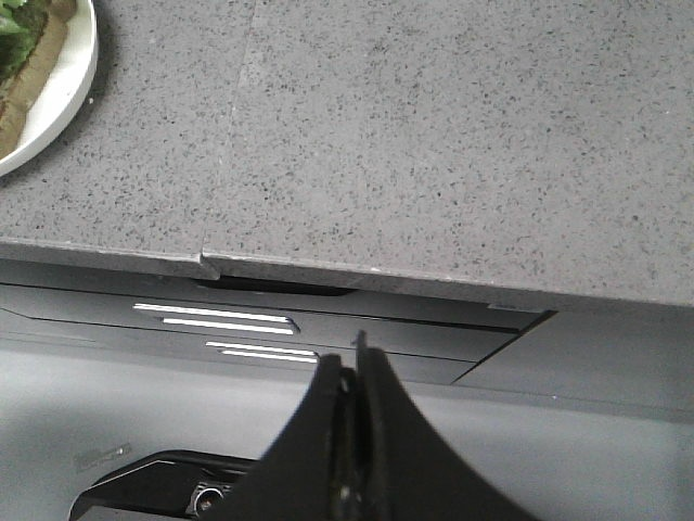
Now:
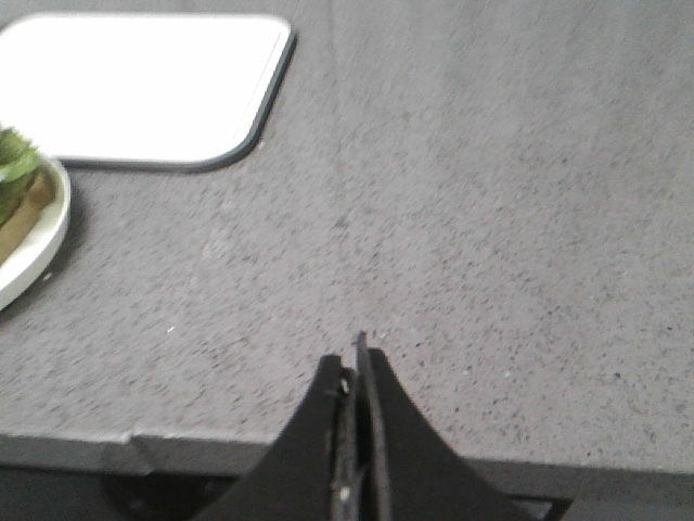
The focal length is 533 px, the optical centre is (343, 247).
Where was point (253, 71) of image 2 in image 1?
out of view
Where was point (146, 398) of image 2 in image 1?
[209, 226]
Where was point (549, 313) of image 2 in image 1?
[580, 153]
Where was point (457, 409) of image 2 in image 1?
[483, 245]
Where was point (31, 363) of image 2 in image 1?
[98, 190]
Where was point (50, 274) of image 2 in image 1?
[93, 98]
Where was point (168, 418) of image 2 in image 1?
[232, 244]
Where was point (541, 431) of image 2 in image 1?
[555, 264]
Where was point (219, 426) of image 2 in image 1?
[276, 252]
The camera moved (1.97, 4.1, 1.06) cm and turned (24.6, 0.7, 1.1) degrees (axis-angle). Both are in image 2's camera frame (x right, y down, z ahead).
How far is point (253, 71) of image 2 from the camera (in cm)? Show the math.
In image 1: out of view, so can't triangulate
Estimated depth ≈ 47.3 cm
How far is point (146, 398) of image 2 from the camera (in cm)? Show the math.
In image 1: (209, 226)
Lens distortion: small
Without the rotation = (209, 226) rotated by (-24.6, -0.7, -1.1) degrees = (193, 469)
Parallax in y = 469 − 398 = 71 px
Pixels from centre = 469 − 247 = 222 px
Depth = (focal length × move down − pixels from centre × move ahead) / parallax = (533 × 4.1 − 222 × 1.06) / 71 = (2185.3 − 235.32) / 71 = 1949.98 / 71 = 27.5 cm
